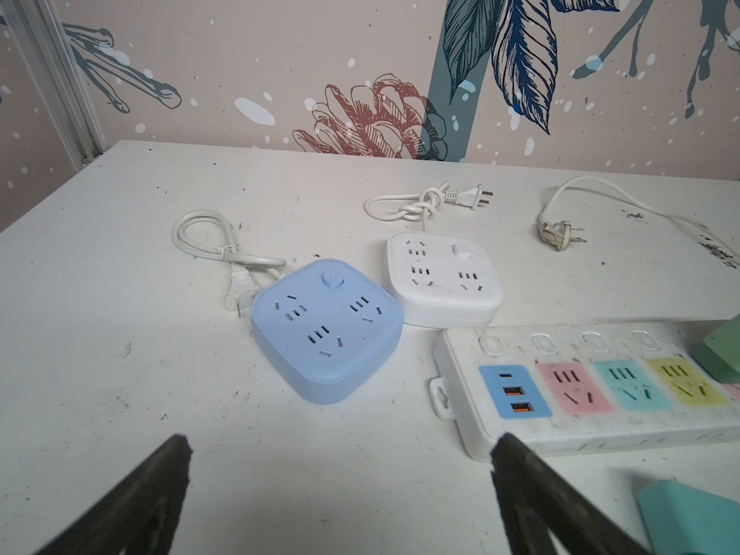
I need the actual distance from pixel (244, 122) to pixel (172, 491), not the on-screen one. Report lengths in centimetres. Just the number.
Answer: 52.6
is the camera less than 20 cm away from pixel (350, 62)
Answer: No
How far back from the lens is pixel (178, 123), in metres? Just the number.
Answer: 0.475
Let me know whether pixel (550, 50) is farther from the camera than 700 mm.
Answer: No
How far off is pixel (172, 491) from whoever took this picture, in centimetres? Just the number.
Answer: 8.2
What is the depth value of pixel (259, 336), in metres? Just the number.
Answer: 0.221
